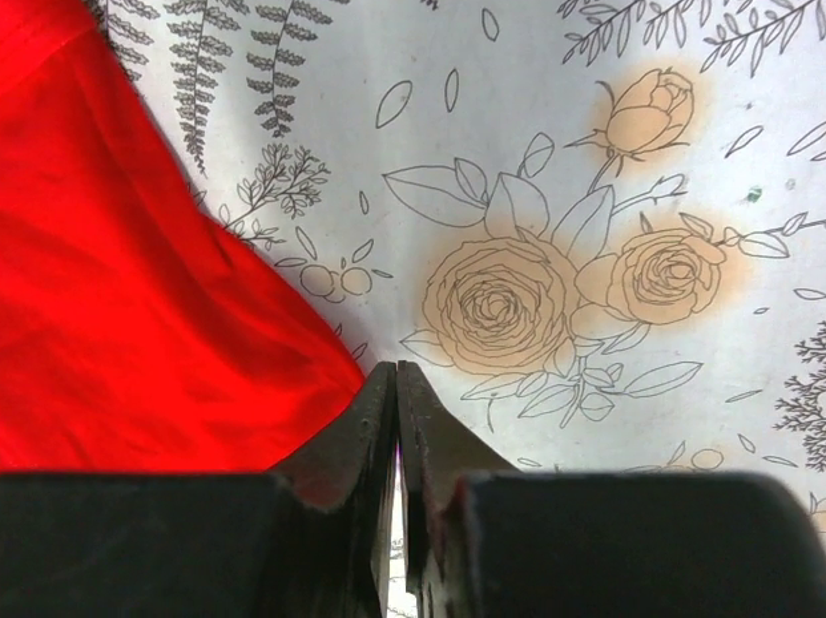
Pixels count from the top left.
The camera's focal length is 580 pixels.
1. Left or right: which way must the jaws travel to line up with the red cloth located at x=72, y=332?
Left.
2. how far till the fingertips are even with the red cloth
1.9 cm.
